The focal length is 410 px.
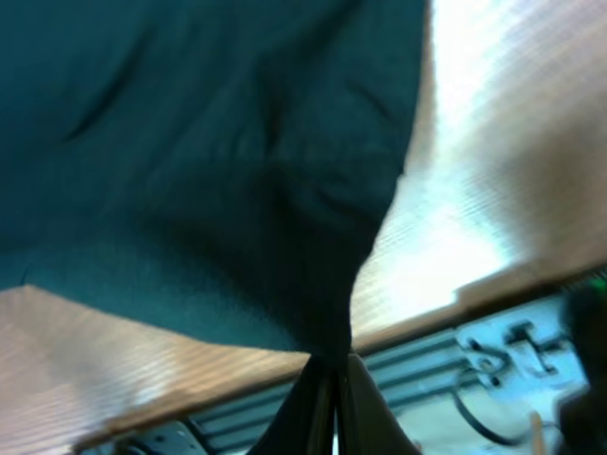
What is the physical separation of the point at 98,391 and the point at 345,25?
0.49 m

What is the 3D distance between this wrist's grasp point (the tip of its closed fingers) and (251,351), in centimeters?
32.1

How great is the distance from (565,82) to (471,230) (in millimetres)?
111

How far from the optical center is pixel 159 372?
0.46 meters

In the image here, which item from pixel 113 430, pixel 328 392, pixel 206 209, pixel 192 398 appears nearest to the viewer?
pixel 328 392

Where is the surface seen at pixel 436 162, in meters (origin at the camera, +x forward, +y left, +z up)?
(0.279, -0.093, 0.045)

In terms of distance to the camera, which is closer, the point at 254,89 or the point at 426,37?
the point at 426,37

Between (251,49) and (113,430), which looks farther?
(113,430)

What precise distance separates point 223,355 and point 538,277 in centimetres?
29.6

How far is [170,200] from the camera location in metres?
0.33

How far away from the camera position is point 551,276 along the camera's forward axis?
0.26 metres

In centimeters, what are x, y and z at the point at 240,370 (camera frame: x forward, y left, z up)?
(41.5, 6.1, -14.3)

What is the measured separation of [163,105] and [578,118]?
29.2 centimetres

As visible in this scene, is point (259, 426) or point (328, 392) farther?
point (259, 426)

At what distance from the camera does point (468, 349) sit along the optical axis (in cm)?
29.9

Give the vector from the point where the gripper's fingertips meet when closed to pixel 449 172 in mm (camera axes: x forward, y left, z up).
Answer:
(184, -95, 73)

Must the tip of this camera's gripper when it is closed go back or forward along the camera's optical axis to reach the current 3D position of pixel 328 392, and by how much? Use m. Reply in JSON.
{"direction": "back", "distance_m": 0.020}

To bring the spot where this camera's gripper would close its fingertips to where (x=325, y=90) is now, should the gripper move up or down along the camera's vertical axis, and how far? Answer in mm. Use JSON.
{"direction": "up", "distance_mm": 127}

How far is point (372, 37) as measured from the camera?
25.5 centimetres

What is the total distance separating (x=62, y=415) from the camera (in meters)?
0.55

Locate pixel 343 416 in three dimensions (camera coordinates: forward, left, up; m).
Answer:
(0.067, -0.007, -0.031)

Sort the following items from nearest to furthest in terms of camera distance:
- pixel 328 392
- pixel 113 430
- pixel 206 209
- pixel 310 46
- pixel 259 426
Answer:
pixel 328 392 → pixel 310 46 → pixel 206 209 → pixel 259 426 → pixel 113 430

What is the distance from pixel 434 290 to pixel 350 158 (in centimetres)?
12.2

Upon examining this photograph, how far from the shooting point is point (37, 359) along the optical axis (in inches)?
20.63

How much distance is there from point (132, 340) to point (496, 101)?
0.42 meters

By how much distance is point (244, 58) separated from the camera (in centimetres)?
29.2

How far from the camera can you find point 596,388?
159 millimetres
